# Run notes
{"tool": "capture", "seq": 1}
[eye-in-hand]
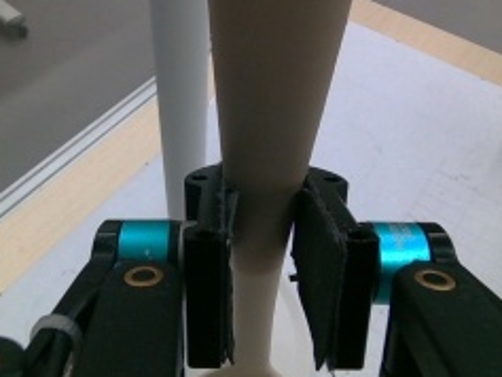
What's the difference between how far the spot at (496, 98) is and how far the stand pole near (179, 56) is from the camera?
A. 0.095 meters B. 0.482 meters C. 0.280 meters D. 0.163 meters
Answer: B
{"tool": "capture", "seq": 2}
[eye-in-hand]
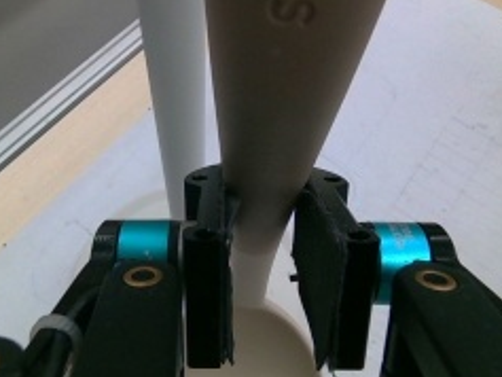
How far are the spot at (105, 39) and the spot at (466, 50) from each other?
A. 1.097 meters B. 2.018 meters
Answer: A
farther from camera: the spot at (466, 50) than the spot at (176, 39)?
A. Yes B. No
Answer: A
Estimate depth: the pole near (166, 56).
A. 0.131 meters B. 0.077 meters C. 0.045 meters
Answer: A
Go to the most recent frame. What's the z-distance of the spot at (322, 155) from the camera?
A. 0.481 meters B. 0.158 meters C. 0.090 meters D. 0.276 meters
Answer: A
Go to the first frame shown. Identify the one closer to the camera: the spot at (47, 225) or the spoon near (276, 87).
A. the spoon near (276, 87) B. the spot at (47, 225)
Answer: A
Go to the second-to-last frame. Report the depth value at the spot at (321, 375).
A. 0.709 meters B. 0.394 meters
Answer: B
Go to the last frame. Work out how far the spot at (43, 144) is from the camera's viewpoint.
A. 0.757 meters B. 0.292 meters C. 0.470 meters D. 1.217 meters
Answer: C
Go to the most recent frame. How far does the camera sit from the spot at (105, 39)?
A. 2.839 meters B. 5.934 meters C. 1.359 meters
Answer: C
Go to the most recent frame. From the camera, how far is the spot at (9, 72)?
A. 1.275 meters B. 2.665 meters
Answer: A
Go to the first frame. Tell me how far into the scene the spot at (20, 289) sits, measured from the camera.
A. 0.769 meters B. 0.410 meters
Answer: B
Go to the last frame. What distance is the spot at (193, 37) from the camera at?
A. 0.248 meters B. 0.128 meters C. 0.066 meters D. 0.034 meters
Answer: B
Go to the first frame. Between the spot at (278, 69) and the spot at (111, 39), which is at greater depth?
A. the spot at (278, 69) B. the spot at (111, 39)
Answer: B
